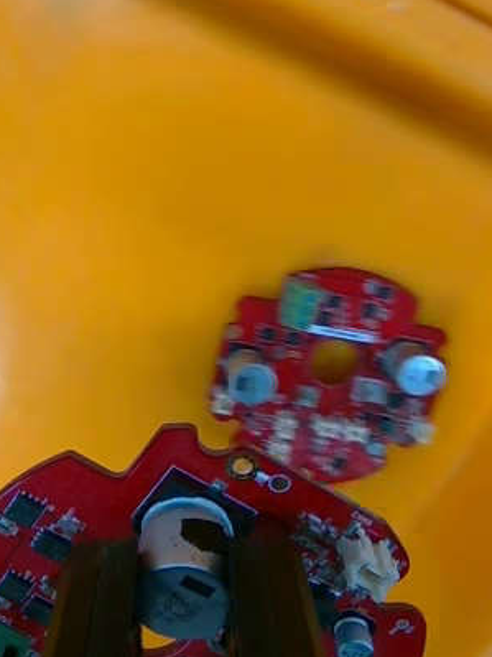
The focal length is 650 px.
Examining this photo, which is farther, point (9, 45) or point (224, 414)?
point (224, 414)

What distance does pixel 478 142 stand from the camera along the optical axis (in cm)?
22.9

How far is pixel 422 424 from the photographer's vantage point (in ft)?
0.89

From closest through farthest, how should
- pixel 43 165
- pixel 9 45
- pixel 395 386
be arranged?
1. pixel 9 45
2. pixel 43 165
3. pixel 395 386

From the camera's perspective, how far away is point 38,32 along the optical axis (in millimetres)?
194

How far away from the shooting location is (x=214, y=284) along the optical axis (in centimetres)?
24.5

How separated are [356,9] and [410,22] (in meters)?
0.01

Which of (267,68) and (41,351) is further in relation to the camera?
(41,351)

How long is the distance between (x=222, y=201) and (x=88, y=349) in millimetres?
79

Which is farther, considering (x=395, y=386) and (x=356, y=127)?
(x=395, y=386)

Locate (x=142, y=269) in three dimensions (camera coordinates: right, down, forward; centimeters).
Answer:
(-3.9, -2.2, 23.8)

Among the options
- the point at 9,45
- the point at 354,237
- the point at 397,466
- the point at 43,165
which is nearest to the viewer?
the point at 9,45

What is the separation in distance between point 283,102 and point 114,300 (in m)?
0.10

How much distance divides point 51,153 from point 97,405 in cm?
10.5

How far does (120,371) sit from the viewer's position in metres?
0.26

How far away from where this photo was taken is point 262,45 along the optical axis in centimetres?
20.4

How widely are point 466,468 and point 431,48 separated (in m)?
0.20

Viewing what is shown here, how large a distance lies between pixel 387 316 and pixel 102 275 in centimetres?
11.0

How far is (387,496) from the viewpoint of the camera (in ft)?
1.00

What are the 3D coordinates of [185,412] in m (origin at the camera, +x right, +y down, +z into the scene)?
(-0.025, 0.034, 0.272)

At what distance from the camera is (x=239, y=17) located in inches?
7.81

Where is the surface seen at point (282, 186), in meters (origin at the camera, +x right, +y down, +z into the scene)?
(0.013, -0.051, 0.229)

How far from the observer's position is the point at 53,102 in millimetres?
205
